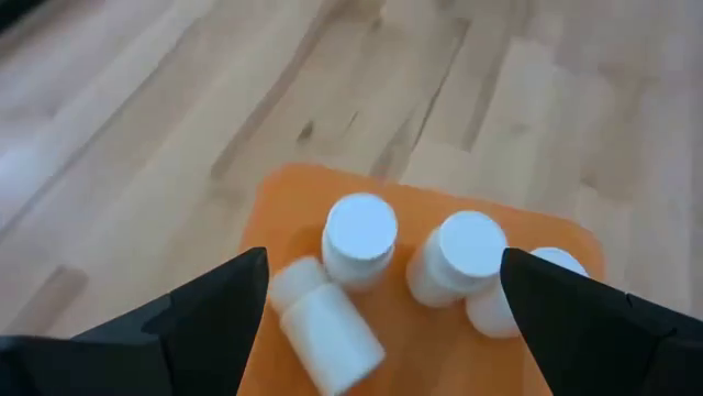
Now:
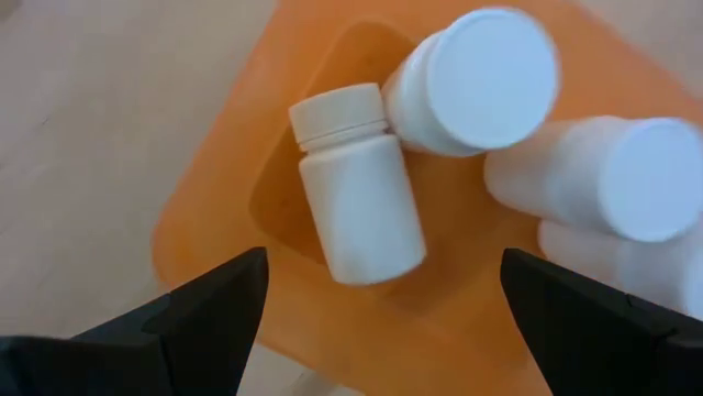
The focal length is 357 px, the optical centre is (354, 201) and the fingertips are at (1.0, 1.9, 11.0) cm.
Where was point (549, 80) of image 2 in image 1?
[391, 218]
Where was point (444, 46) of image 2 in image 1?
[330, 217]
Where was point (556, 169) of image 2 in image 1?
[429, 259]
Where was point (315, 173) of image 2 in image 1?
[290, 321]
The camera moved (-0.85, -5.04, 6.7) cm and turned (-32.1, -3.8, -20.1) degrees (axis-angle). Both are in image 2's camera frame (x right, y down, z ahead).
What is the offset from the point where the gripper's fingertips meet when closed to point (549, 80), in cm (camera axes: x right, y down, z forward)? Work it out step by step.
In image 1: (391, 218)
Lens distortion: small
Corrected for the turn = (391, 218) rotated by (32.1, 3.8, 20.1) degrees = (451, 23)
Parallax in x = 451 - 549 = -98 px
Pixels from centre = 451 - 354 = 97 px
Depth = (focal length * move right - pixels from centre * move ahead) / parallax = (357 * (-0.85) - 97 * 6.7) / (-98) = (-303.45 - 649.9) / (-98) = -953.35 / (-98) = 9.7 cm
Right of the camera = (x - centre x) * depth / focal length = (549 - 354) * 9.7 / 357 = 5.3 cm
Down from the camera = (y - centre y) * depth / focal length = (80 - 201) * 9.7 / 357 = -3.3 cm
Offset = (right, down, depth) - fingertips = (5.3, -3.3, 9.7) - (1.0, 1.9, 11.0) = (4.3, -5.2, -1.3) cm
Would closing now pinch that exact spot? no
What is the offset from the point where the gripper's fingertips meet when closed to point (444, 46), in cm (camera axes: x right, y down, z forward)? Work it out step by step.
In image 1: (330, 217)
Lens distortion: small
Corrected for the turn = (330, 217) rotated by (32.1, 3.8, 20.1) degrees = (387, -3)
Parallax in x = 387 - 444 = -57 px
Pixels from centre = 387 - 354 = 33 px
Depth = (focal length * move right - pixels from centre * move ahead) / parallax = (357 * (-0.85) - 33 * 6.7) / (-57) = (-303.45 - 221.1) / (-57) = -524.55 / (-57) = 9.2 cm
Right of the camera = (x - centre x) * depth / focal length = (444 - 354) * 9.2 / 357 = 2.3 cm
Down from the camera = (y - centre y) * depth / focal length = (46 - 201) * 9.2 / 357 = -4.0 cm
Offset = (right, down, depth) - fingertips = (2.3, -4.0, 9.2) - (1.0, 1.9, 11.0) = (1.3, -5.9, -1.8) cm
Would closing now pinch that exact spot? no
